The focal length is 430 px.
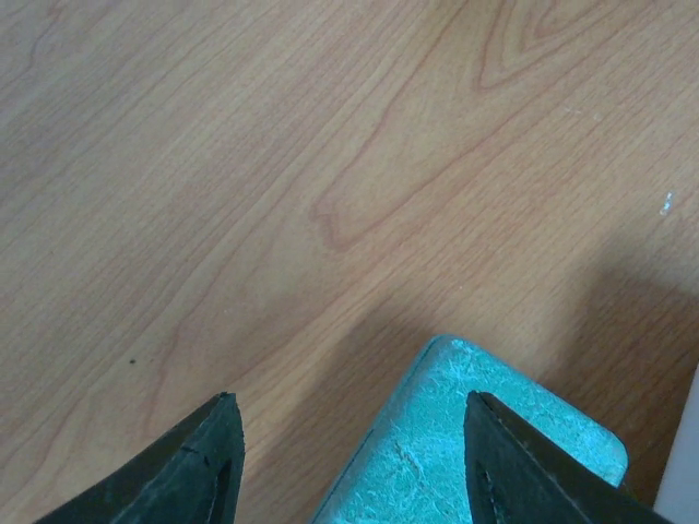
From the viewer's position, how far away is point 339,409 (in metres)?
0.166

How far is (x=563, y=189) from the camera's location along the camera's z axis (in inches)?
6.78

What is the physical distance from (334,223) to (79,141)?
0.123 metres

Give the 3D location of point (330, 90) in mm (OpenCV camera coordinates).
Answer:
(-7, -76, 186)

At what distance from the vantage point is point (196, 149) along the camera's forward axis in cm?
18.7

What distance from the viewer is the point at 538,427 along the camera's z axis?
128mm

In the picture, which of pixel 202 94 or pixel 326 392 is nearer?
pixel 326 392

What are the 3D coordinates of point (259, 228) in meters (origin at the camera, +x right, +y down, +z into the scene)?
(-0.036, -0.015, 0.179)

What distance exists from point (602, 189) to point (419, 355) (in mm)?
101

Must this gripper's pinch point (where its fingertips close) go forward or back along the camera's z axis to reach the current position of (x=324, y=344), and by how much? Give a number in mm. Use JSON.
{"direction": "forward", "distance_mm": 75}

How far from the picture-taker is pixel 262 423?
0.167 metres

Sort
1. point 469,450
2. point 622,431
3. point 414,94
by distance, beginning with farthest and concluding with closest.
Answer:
point 414,94, point 622,431, point 469,450

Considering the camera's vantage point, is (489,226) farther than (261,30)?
No

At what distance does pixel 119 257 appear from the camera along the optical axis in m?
0.182

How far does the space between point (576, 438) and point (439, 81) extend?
14.5cm

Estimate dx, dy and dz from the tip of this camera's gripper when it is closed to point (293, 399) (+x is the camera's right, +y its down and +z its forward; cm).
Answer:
(-2.2, 1.8, 7.3)

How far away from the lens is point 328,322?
171 millimetres

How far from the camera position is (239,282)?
0.579 ft

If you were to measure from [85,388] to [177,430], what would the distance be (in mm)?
130

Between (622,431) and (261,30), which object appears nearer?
(622,431)

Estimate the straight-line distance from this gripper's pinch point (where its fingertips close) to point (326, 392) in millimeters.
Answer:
74

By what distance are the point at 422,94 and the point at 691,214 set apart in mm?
118

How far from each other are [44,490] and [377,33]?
237mm

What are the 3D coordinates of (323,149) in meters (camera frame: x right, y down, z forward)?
(-0.009, -0.049, 0.182)

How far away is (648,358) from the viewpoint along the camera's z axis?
6.29 inches

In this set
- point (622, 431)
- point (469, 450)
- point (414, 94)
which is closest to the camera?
point (469, 450)

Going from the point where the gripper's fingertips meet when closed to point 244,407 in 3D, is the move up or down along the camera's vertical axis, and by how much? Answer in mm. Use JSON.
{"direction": "down", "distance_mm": 22}
